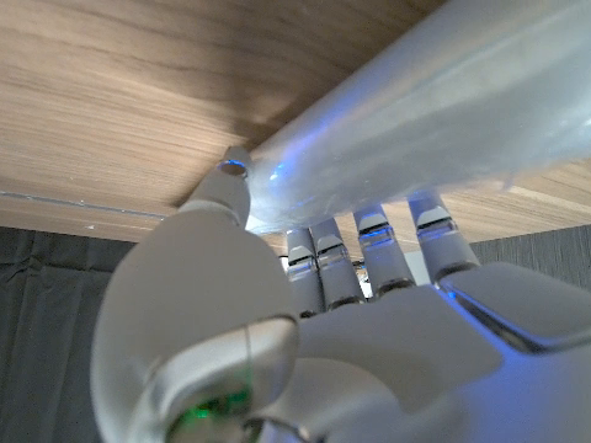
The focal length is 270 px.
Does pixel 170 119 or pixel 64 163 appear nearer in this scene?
pixel 170 119

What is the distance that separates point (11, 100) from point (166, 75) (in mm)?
72

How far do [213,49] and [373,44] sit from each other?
0.046 m

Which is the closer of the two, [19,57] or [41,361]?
[19,57]

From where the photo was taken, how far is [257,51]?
8.3 centimetres

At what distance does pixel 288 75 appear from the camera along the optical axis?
91mm

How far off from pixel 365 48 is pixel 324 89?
0.018 m

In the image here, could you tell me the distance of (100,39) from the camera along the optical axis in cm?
7.9

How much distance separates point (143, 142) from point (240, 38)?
78mm

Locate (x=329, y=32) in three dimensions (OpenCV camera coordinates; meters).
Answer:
(0.009, -0.047, 0.077)

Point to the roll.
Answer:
(470, 111)

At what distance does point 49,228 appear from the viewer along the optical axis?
0.989ft

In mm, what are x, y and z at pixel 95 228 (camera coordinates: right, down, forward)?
(-226, 7, 291)

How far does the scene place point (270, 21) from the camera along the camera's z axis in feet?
0.243

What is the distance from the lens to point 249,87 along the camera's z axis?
96 millimetres

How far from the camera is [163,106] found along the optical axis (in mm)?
105

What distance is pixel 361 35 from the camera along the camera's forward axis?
3.05 inches

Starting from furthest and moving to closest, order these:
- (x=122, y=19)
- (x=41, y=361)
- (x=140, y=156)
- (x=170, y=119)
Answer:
(x=41, y=361) > (x=140, y=156) > (x=170, y=119) > (x=122, y=19)
